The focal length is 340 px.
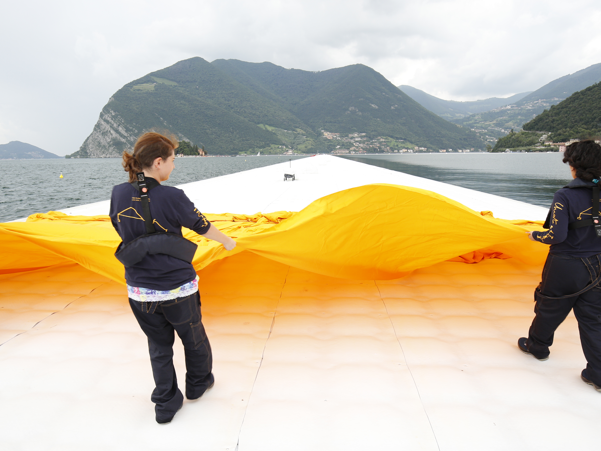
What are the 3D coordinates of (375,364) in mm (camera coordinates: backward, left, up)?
(-2099, -443, -832)

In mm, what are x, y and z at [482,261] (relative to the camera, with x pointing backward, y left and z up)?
(-3748, -1902, -374)

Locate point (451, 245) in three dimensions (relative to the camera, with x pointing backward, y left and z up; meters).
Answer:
(-3.03, -1.28, -0.17)

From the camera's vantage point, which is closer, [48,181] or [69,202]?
[69,202]

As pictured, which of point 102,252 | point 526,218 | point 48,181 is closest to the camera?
point 102,252

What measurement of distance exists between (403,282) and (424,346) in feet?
3.54

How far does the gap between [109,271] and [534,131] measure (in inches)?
3597

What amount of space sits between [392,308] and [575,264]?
4.10 feet

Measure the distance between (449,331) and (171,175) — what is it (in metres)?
37.0

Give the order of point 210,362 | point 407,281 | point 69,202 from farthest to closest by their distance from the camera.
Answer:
point 69,202 → point 407,281 → point 210,362

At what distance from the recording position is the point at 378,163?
145 feet

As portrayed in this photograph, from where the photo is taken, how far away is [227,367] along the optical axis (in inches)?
80.3

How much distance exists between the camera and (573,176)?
5.35 ft

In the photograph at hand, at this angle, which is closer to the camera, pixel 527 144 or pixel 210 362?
pixel 210 362

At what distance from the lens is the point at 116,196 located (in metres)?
1.47

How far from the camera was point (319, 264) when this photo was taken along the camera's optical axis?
2.88 m

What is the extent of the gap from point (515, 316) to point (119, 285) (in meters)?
3.41

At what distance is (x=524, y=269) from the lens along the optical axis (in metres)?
3.56

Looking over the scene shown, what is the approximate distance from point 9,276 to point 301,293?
9.90 ft

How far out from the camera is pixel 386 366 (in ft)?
6.81

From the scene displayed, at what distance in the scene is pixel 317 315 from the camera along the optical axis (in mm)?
2706

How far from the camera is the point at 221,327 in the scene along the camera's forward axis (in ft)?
8.21

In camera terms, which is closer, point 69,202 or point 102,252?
point 102,252
